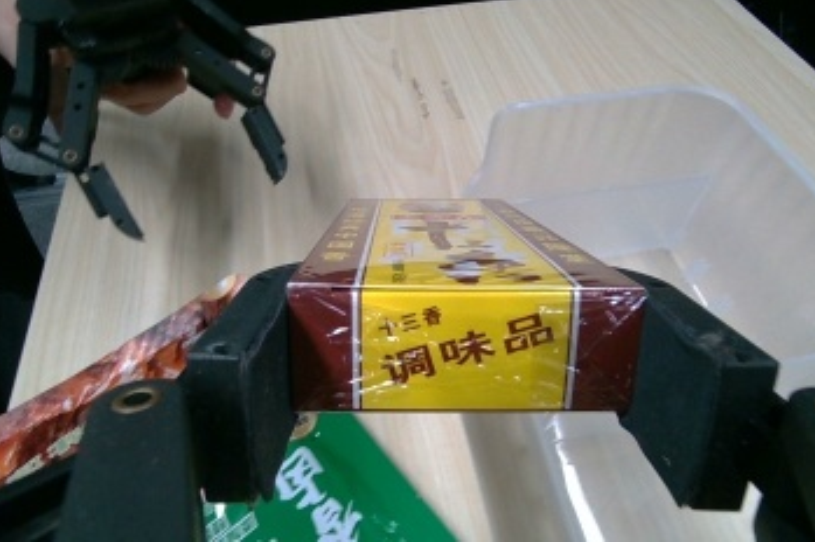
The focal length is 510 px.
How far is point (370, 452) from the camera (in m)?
0.240
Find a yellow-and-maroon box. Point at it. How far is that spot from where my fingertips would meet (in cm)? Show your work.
Where the fingertips would meet: at (443, 291), depth ≈ 11.2 cm
Yellow-and-maroon box: at (461, 314), depth ≈ 7.6 cm
Ahead = object depth - fingertip depth = 7.6 - 11.2 = -3.6 cm
Right of the fingertips ≈ 0.0 cm
Down from the fingertips ≈ 0.1 cm
Total distance = √(ahead² + right² + down²) = √((-3.6)² + 0.0² + 0.1²) = 3.6 cm
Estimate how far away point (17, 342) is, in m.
0.353
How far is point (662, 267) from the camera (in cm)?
31.2
